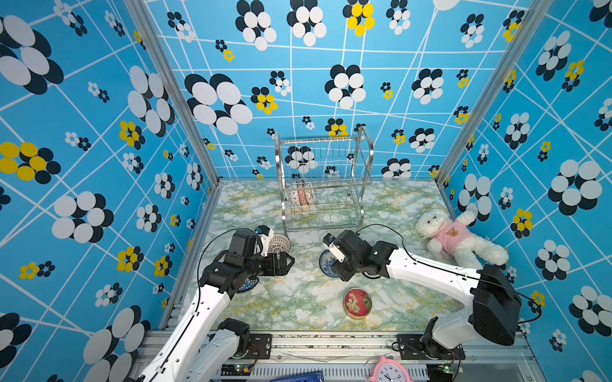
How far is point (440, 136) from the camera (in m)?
1.06
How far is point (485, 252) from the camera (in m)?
0.83
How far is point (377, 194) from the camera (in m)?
1.17
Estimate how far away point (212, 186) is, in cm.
125.3
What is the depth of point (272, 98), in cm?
94.4
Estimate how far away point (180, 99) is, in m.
0.91
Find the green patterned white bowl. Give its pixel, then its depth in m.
(293, 194), 0.988 m
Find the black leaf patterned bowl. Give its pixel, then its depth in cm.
(303, 201), 100.2 cm
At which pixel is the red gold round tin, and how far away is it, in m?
(357, 303), 0.806 m
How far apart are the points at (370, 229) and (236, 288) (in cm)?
65.9
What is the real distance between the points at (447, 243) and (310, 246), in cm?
54.1
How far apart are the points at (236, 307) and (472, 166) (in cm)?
111.6
